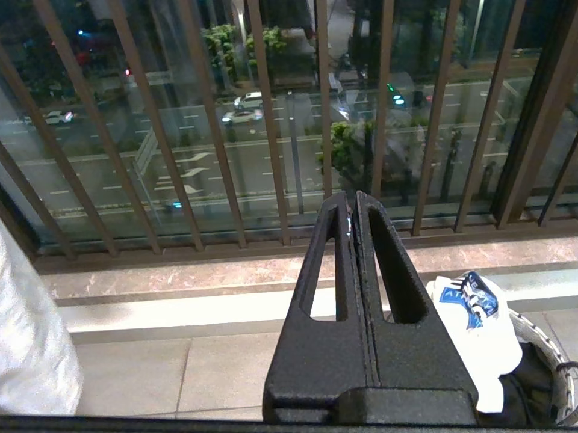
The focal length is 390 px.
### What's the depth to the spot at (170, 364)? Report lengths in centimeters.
132.0

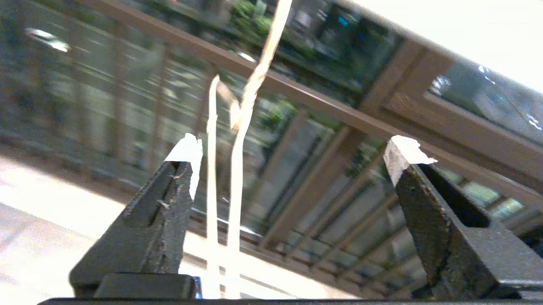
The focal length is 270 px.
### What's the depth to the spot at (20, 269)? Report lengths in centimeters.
114.1

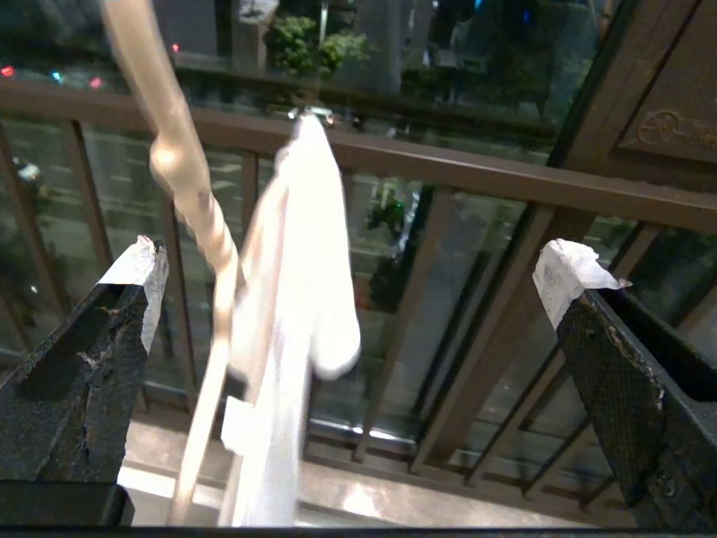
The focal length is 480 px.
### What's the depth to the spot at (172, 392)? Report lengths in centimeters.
111.2

